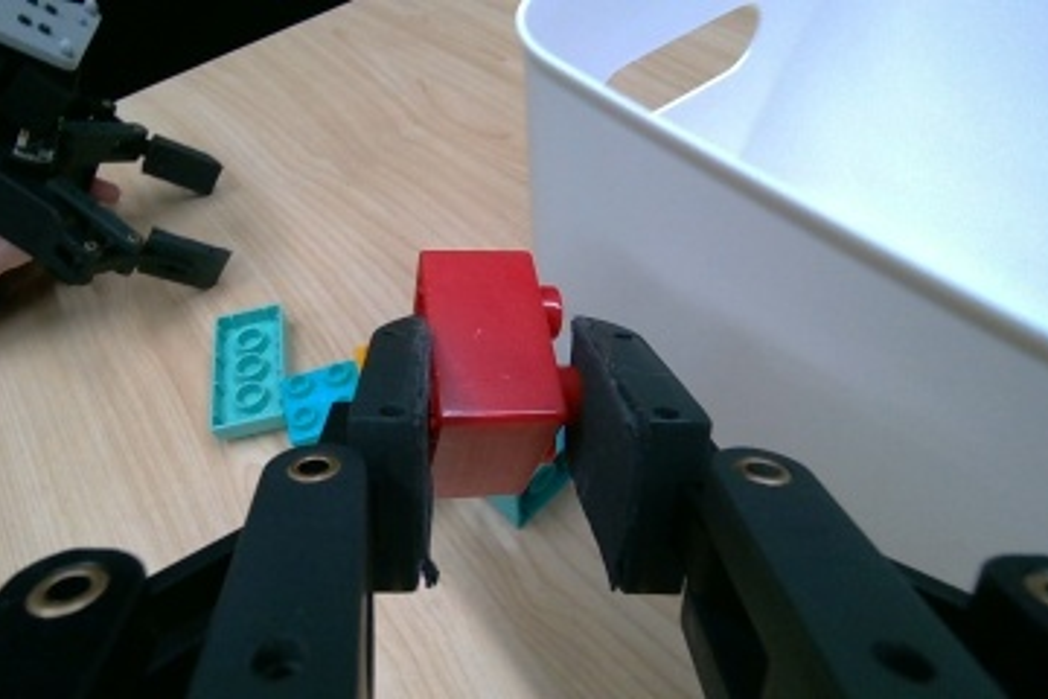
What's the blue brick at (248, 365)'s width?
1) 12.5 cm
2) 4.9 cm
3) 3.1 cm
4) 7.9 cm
3
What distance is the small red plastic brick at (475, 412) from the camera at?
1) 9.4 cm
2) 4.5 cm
1
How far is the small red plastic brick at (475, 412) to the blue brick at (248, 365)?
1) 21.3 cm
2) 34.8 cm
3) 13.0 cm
1
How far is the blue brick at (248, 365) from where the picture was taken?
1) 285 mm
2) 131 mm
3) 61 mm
1
